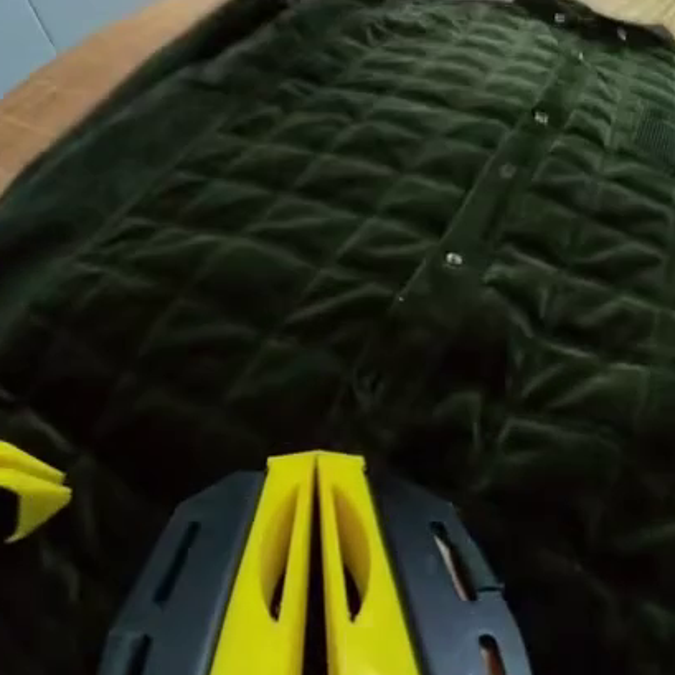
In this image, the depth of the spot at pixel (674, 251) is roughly 20.7 cm.
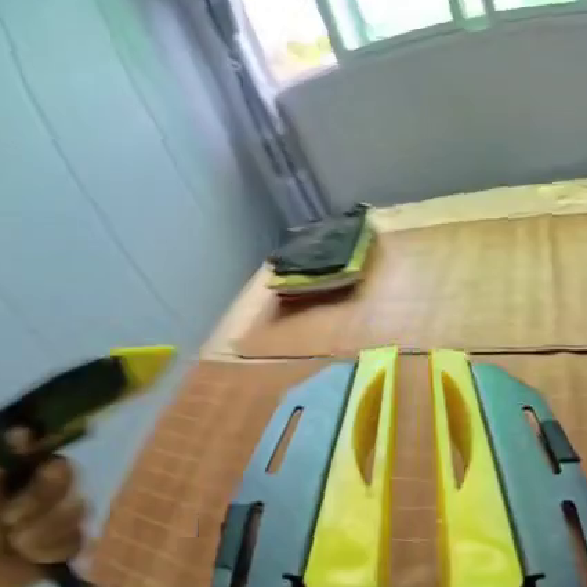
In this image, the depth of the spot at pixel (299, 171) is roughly 211.1 cm.
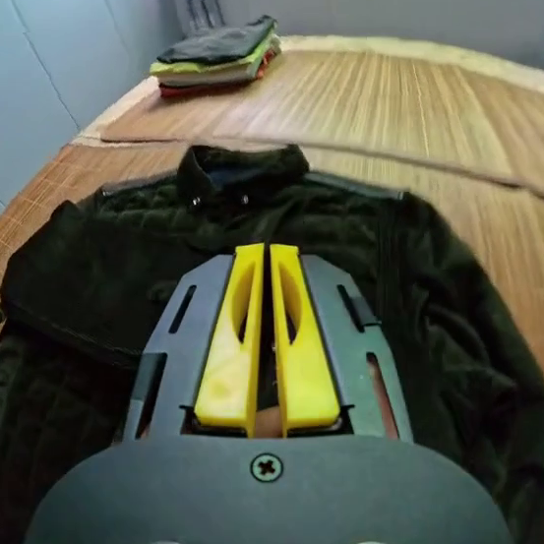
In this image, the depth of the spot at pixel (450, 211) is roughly 28.5 cm.
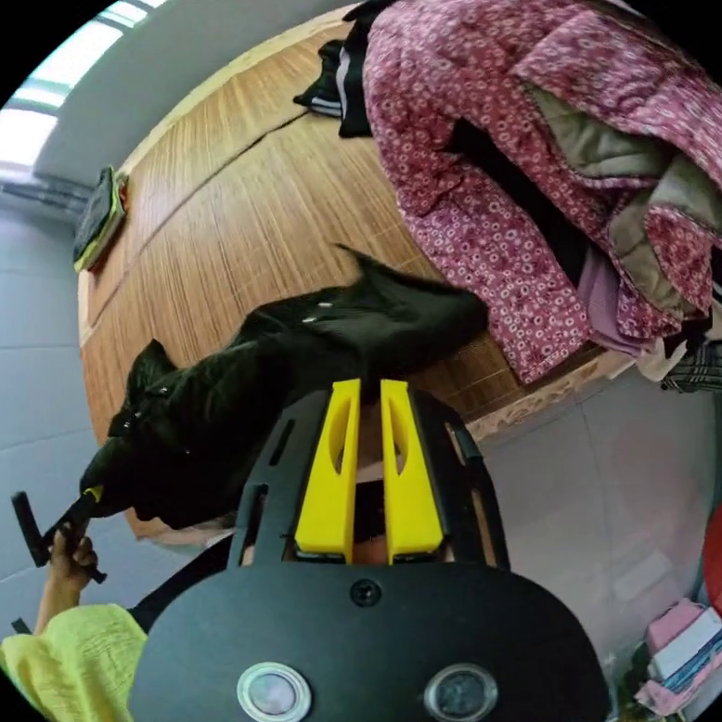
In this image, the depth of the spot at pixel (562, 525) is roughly 66.9 cm.
